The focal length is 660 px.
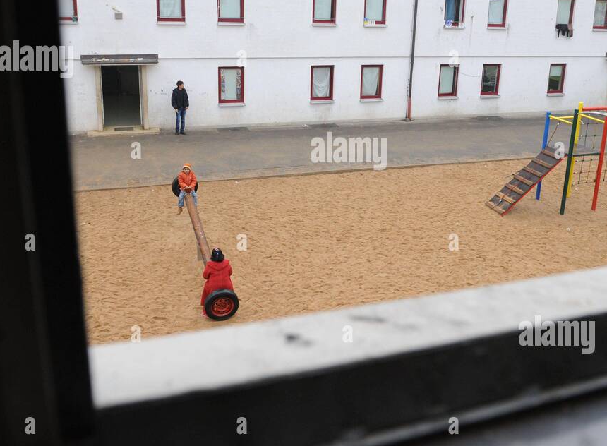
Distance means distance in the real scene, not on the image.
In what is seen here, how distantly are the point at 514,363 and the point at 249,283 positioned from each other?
8.20 metres

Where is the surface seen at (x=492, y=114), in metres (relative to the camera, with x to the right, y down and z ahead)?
(6.52, -3.74, 22.41)

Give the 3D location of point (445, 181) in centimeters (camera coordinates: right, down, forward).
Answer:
(331, -97, 1522)

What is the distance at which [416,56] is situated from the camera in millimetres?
20349

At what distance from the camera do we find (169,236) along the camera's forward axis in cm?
1155

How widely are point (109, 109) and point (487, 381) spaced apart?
2043cm

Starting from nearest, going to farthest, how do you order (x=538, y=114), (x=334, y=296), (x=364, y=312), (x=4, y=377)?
(x=4, y=377) → (x=364, y=312) → (x=334, y=296) → (x=538, y=114)

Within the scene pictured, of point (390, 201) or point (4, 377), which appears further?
point (390, 201)

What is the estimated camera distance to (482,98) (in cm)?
2204

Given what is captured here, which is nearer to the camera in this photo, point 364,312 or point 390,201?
point 364,312

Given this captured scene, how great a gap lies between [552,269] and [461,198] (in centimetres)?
390

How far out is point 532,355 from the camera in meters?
1.83

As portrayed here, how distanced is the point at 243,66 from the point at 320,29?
8.27 ft

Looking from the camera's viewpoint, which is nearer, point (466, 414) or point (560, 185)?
point (466, 414)

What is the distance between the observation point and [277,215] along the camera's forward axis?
12756mm

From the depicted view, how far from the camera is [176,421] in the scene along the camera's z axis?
150 cm

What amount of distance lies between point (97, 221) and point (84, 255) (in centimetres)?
136

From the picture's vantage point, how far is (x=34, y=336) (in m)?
1.27

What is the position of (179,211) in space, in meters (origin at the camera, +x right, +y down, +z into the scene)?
(-2.31, -0.23, 12.64)

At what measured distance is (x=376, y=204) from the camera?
13.5 meters

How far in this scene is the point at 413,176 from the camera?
1549 cm

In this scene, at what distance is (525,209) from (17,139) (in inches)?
525

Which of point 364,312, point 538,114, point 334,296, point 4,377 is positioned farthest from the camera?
point 538,114
